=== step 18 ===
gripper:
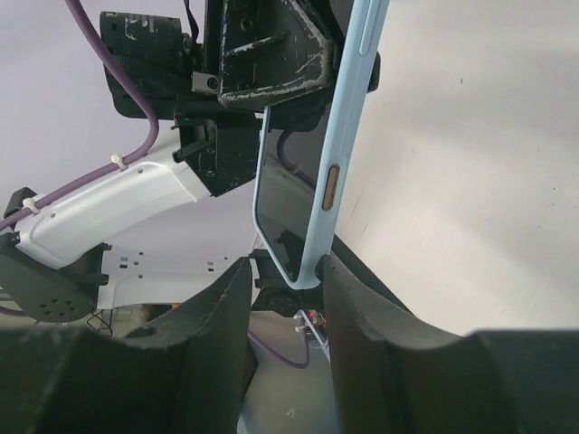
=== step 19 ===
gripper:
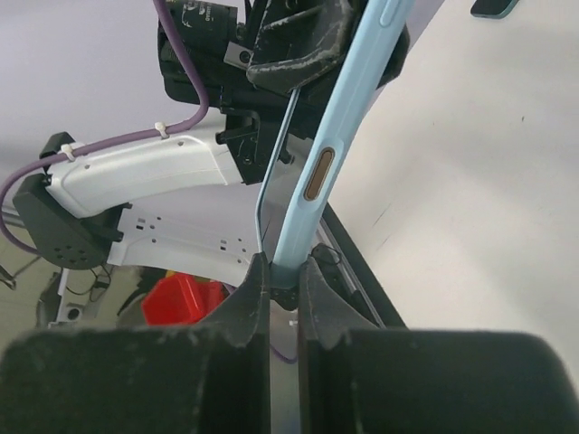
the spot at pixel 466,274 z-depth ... 39.8 centimetres
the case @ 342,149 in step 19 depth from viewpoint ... 11.5 centimetres
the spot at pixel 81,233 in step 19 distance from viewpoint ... 35.5 centimetres
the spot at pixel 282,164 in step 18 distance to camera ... 17.3 centimetres
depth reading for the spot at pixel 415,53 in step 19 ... 60.7 centimetres
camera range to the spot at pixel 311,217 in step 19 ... 12.4 centimetres
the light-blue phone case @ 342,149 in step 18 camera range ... 12.6 centimetres
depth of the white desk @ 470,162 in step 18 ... 39.3 centimetres
